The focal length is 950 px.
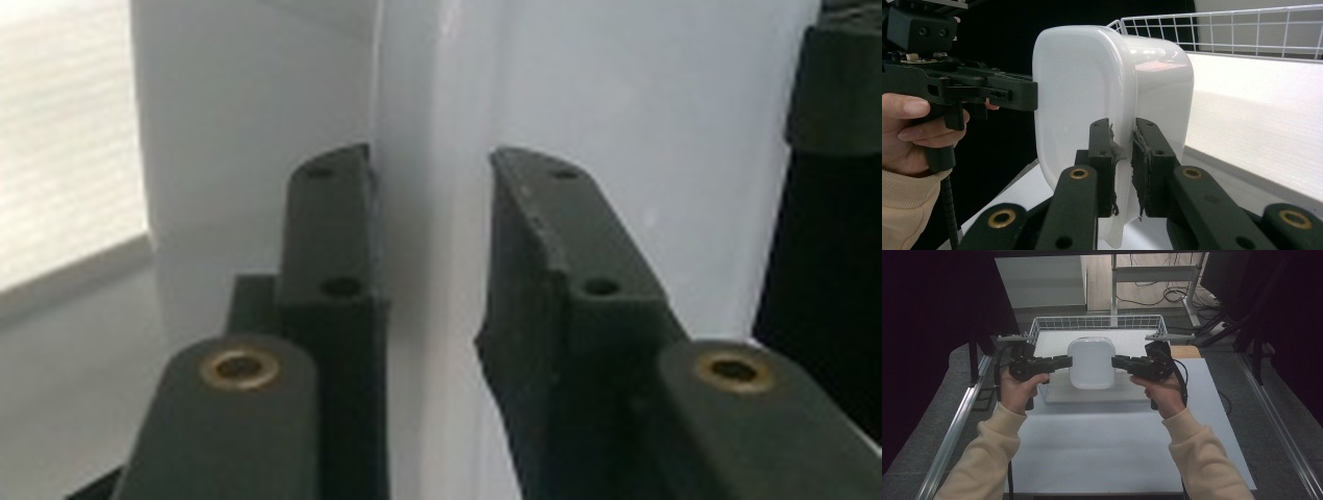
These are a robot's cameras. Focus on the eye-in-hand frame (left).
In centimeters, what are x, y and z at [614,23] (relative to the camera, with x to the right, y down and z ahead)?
(2.8, -3.7, 15.7)

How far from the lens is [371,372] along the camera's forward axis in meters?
0.09

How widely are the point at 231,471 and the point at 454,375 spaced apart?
0.221 feet

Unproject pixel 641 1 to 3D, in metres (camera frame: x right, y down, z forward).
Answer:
(0.033, -0.042, 0.161)

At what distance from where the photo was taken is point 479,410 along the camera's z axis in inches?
5.47

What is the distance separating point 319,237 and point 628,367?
0.106 ft

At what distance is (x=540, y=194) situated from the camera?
0.10m

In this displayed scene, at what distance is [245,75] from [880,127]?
0.12 metres

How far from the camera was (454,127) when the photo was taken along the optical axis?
0.382 feet

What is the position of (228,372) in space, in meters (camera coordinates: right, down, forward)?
(-0.018, 0.010, 0.077)

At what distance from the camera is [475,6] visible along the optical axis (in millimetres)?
113

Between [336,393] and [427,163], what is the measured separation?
41mm

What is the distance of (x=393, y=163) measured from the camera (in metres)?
0.12

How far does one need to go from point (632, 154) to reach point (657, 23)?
2.3 centimetres

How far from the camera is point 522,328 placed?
0.10 m

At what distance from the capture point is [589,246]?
0.303 feet

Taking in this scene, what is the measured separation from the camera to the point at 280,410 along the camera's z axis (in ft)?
0.23
